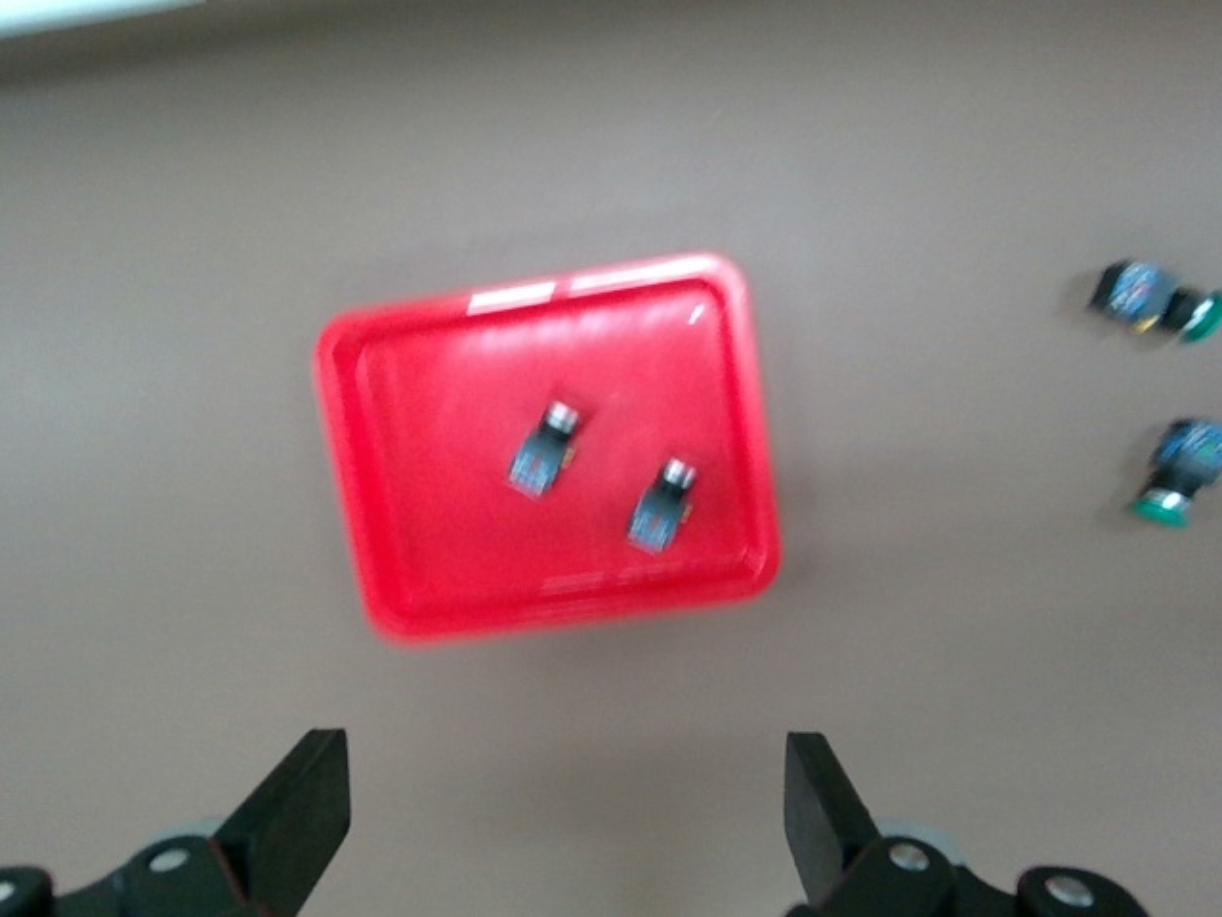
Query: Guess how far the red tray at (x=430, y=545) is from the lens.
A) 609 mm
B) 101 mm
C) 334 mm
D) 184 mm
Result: A
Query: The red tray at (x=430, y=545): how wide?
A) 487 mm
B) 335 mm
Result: B
